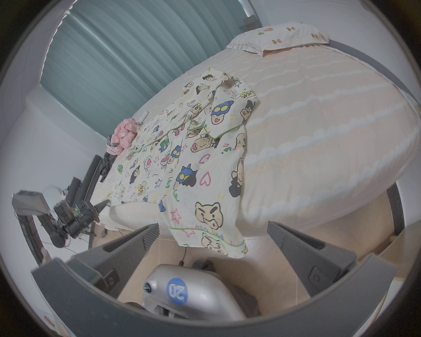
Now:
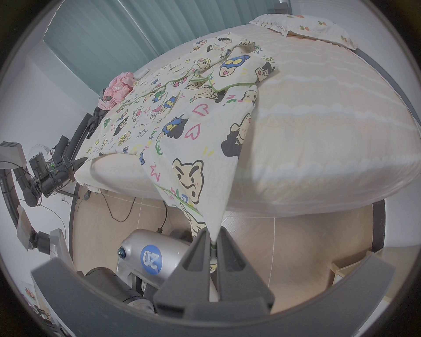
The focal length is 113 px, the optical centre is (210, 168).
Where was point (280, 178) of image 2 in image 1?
[275, 213]
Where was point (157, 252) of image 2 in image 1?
[182, 284]
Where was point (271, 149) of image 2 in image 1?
[264, 192]
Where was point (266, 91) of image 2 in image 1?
[253, 134]
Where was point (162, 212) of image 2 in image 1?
hidden
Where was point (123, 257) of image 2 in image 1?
[149, 291]
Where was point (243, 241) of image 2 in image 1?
[264, 261]
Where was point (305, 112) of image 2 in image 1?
[289, 150]
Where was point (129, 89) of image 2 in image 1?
[133, 134]
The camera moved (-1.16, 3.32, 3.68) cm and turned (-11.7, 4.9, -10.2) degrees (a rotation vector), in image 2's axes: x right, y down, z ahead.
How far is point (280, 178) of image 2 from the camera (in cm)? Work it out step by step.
In image 1: (275, 213)
Lens distortion: too large to triangulate
Depth: about 11.1 cm
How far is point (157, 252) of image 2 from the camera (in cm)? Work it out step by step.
In image 1: (182, 284)
Lens distortion: too large to triangulate
Depth: about 27.9 cm
